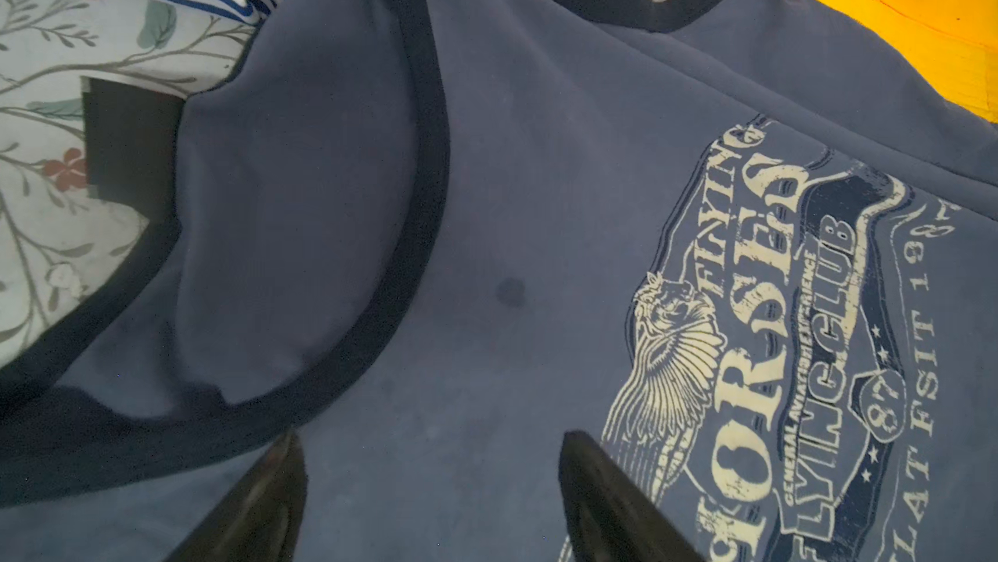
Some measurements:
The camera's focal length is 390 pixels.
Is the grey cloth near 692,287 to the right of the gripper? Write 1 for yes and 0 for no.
1

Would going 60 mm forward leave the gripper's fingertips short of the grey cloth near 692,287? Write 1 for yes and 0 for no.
1

